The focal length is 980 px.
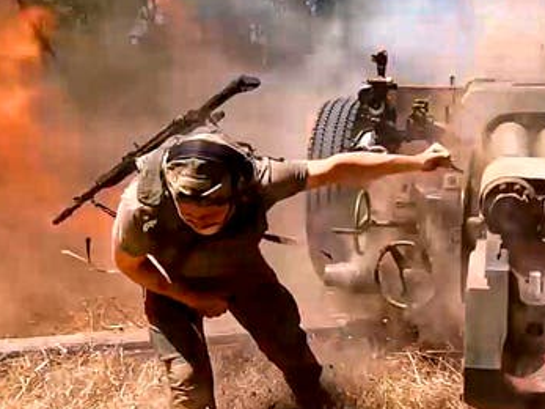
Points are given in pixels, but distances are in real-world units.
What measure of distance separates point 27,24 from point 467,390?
934 cm

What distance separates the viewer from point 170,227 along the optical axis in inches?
144

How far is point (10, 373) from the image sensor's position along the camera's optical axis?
510 cm

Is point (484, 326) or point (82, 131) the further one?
point (82, 131)

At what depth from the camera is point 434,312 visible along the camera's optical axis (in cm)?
478

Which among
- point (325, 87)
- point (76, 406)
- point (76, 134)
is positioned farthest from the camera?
point (325, 87)

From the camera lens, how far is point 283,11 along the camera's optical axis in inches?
576

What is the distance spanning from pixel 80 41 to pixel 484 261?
986cm

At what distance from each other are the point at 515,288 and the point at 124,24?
1070 centimetres

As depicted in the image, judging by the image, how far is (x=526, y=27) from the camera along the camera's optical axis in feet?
28.6

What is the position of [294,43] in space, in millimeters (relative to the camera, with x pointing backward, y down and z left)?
(-14522, -2386, -327)

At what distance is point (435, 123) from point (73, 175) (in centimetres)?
545

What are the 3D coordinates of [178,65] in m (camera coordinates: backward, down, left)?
(-13.56, -1.91, 1.30)

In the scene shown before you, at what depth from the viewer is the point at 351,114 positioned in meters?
5.89

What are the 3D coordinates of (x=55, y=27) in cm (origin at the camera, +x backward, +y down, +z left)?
(-1181, -211, 259)

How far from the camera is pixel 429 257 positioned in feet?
14.9

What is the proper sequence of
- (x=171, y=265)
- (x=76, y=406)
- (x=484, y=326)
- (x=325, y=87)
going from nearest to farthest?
(x=484, y=326) < (x=171, y=265) < (x=76, y=406) < (x=325, y=87)

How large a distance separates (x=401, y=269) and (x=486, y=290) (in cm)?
156

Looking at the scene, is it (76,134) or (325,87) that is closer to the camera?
(76,134)

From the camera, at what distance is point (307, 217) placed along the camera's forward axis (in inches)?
220

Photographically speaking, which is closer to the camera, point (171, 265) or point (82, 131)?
point (171, 265)

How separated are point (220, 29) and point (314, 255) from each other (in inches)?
355

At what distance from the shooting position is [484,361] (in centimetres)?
294
